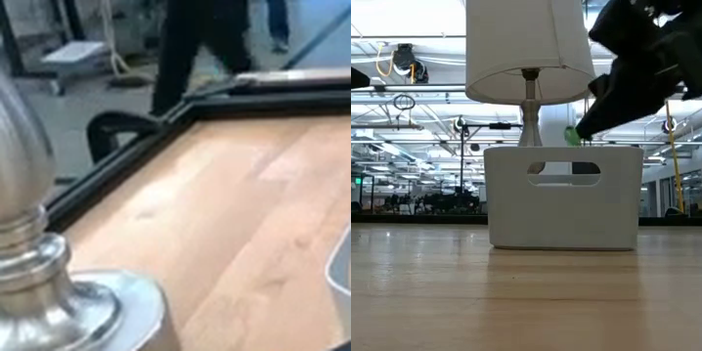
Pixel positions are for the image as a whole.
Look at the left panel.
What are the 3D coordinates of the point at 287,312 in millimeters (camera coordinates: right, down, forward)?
(66, 82, 452)

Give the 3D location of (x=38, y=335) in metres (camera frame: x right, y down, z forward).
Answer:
(-0.064, 0.080, 0.408)

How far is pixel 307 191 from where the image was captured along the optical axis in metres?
0.606

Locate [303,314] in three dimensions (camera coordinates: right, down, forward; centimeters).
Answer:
(7.5, 8.3, 44.5)

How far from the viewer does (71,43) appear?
176.18 inches

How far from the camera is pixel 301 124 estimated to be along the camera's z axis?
0.760 metres

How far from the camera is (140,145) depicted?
755 mm

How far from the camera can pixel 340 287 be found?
33.1 centimetres

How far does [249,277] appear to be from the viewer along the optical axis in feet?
1.648

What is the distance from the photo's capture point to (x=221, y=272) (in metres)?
0.519

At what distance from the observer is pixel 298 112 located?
0.779 metres

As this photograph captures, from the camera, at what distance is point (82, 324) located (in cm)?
41.6
